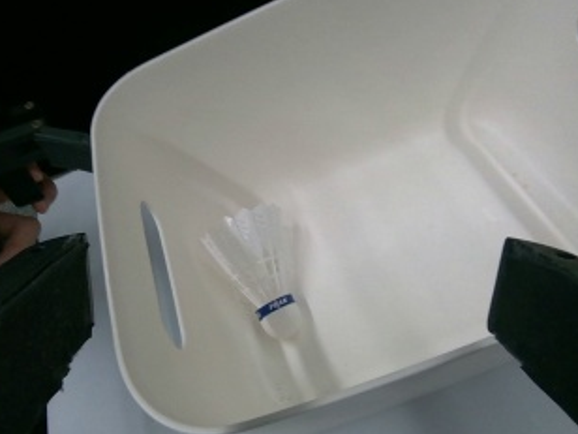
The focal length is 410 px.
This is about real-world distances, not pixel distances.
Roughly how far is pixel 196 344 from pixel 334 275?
0.119m

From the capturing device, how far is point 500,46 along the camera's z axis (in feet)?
0.903

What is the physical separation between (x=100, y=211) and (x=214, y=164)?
0.386 ft

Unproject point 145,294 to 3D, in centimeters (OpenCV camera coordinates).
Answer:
(-6.0, 3.2, 16.5)

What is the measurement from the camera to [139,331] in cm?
14.6

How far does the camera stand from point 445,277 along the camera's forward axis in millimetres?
272

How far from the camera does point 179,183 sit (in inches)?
9.86

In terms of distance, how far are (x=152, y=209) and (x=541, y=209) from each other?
245 mm

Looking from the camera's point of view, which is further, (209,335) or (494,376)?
(494,376)

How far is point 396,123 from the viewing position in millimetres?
313

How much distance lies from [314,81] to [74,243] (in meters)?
0.204

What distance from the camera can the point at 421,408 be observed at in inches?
9.41

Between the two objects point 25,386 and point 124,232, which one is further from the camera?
point 124,232

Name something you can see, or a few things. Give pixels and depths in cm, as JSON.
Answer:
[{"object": "shuttlecock", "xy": [261, 271], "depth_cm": 26.2}]

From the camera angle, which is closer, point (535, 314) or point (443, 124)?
point (535, 314)

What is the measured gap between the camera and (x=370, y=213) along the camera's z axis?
303 millimetres

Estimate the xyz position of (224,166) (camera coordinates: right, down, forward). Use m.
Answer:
(-0.045, -0.035, 0.277)

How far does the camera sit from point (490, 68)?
0.948 feet
